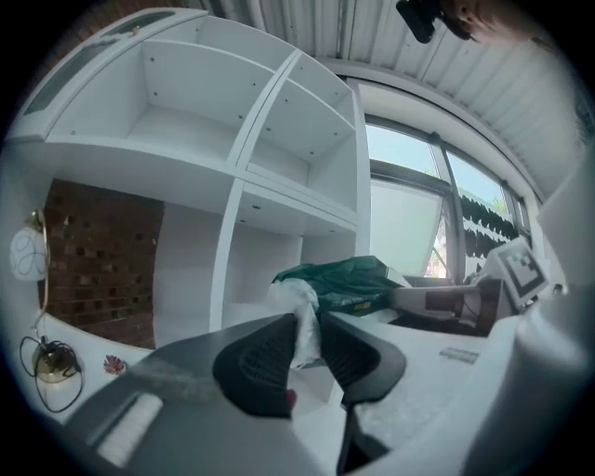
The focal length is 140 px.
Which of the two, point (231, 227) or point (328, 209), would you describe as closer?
point (231, 227)

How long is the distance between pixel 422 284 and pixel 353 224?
84.4 cm

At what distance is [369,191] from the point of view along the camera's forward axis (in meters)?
0.560

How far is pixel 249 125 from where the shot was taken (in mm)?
181

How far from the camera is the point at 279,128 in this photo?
0.387 meters

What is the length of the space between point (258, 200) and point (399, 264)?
1.239 meters

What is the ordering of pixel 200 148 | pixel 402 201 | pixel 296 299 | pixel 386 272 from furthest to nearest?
pixel 402 201, pixel 200 148, pixel 386 272, pixel 296 299

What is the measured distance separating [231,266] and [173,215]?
441mm

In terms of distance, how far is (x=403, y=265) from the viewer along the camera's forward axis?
1023 mm

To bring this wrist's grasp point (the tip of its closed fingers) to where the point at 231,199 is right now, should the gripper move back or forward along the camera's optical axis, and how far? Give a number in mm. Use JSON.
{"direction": "forward", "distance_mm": 56}

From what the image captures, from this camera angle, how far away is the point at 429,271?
39.35 inches

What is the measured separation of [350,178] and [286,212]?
0.223m

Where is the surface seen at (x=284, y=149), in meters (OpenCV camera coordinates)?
(-0.061, -0.347, 0.477)

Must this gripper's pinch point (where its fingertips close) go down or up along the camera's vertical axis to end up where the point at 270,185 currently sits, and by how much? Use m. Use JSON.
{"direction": "up", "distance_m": 0.134}

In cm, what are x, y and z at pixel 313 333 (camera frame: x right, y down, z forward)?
(1.0, 7.2, 9.7)

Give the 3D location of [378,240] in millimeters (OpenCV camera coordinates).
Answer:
(610, 0, 1019)

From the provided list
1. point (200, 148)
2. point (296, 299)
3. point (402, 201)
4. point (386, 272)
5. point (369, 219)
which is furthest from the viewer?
point (402, 201)

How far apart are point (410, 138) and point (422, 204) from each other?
0.711m

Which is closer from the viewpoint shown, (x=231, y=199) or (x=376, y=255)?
(x=231, y=199)

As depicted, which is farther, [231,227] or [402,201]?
[402,201]

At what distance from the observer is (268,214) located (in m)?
0.263

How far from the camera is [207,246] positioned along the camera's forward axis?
1.920 feet

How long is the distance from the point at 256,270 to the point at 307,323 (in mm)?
334

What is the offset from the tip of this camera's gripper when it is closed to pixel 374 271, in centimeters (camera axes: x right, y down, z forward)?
(7.4, -1.9, 3.5)

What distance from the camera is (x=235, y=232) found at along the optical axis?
371 mm

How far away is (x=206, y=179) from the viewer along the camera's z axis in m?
0.179

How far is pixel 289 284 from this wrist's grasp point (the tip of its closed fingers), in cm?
2.5
